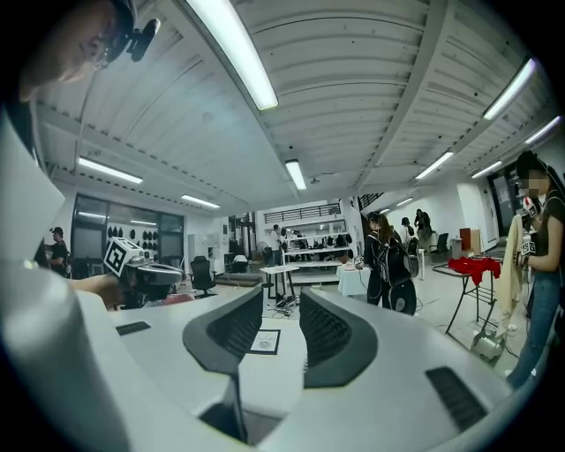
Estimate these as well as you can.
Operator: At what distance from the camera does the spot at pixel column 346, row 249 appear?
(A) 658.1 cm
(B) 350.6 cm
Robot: (B)
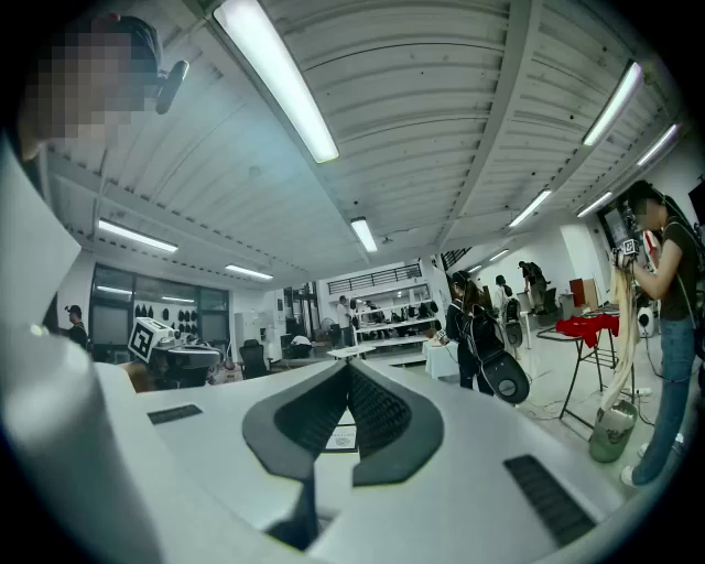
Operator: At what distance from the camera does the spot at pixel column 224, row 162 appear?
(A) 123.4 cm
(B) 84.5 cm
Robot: (A)
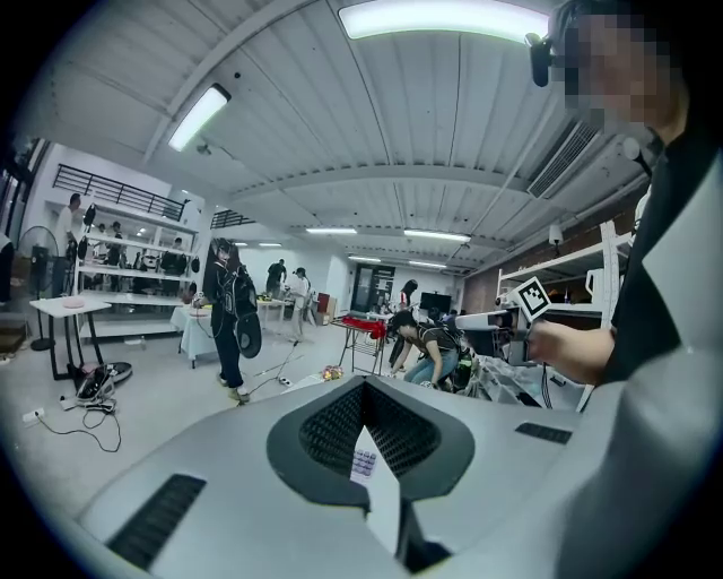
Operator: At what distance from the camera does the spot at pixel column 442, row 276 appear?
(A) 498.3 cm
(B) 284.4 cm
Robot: (A)
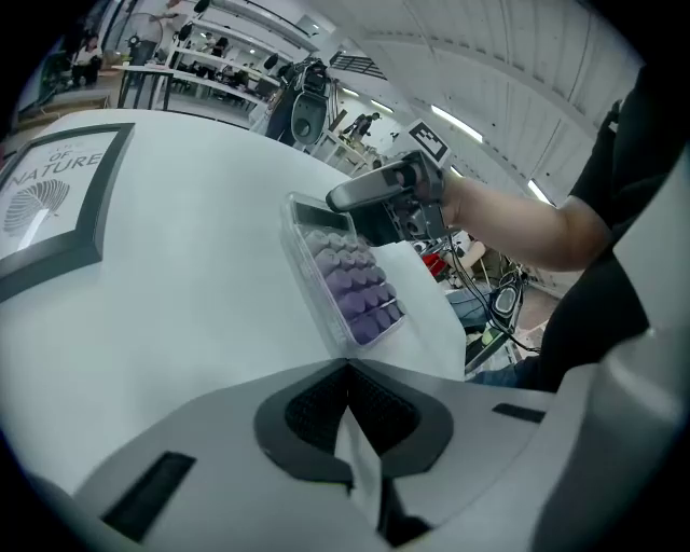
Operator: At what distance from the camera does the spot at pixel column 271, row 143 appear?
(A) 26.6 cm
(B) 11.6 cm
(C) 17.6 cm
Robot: (A)
